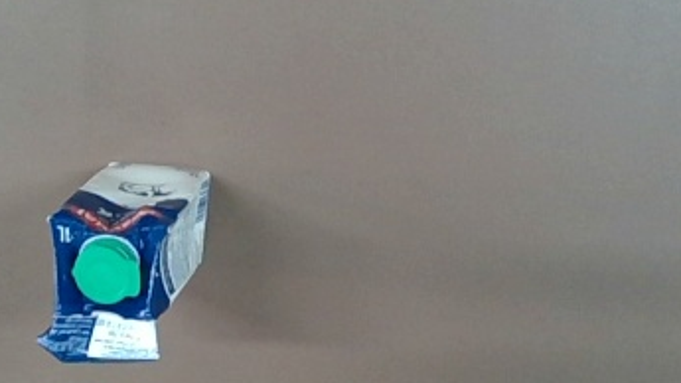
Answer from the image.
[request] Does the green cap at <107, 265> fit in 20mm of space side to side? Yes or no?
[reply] No.
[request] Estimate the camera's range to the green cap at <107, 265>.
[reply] Somewhere near 374mm.
